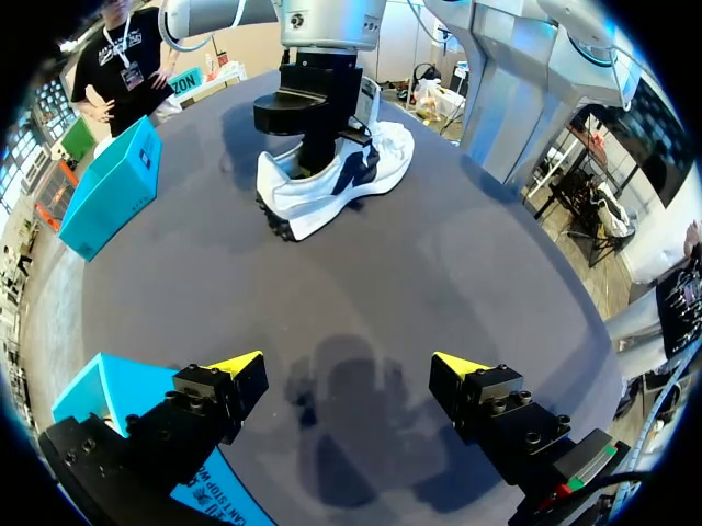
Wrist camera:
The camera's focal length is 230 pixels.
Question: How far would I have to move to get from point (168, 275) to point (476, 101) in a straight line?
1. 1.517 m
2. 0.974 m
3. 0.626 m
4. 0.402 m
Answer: 2.

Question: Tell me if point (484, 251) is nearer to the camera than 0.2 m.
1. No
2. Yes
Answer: 1.

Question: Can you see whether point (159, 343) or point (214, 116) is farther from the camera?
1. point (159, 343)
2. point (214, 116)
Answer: 2.

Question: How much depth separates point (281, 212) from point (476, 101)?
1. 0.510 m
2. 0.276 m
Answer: 2.

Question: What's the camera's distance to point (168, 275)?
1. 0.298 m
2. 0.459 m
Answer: 1.

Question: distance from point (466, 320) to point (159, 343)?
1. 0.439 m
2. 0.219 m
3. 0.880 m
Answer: 1.

